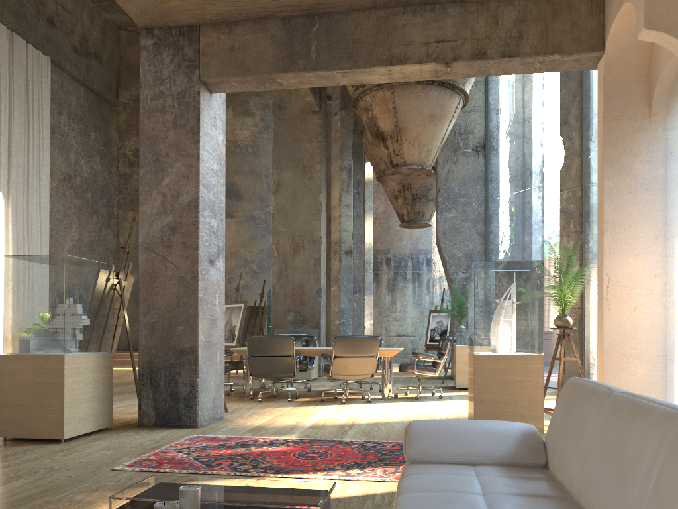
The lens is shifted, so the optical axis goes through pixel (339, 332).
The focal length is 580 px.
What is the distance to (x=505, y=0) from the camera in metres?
5.11

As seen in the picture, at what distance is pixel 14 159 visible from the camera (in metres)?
15.0

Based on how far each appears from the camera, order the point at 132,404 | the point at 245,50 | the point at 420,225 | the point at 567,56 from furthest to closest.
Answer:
the point at 420,225 → the point at 132,404 → the point at 245,50 → the point at 567,56

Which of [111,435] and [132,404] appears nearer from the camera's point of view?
[111,435]

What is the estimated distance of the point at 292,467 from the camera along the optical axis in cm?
387

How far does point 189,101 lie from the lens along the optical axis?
18.2 ft

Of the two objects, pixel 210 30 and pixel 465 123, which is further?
pixel 465 123

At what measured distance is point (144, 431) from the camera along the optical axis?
5.37 m

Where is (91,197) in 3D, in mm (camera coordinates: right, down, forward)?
(-7971, -4371, 18705)

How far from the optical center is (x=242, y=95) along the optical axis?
64.0 feet

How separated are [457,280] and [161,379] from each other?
7319mm

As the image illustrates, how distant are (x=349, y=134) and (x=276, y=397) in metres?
6.01

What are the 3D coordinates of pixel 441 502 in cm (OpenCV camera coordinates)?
(32, 52, 180)

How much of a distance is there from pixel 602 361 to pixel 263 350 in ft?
13.6

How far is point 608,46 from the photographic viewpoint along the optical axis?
494 cm

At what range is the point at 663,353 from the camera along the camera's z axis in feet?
16.3

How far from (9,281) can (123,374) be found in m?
38.3

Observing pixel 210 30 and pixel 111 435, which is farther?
pixel 210 30

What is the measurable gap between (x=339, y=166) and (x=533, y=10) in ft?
21.7

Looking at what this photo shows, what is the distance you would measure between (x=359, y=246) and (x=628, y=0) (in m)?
9.17

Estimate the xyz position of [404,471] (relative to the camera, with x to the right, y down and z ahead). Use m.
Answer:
(0.26, 0.54, 2.29)

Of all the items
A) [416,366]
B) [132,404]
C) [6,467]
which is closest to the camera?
[6,467]

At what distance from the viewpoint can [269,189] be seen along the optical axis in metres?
19.7
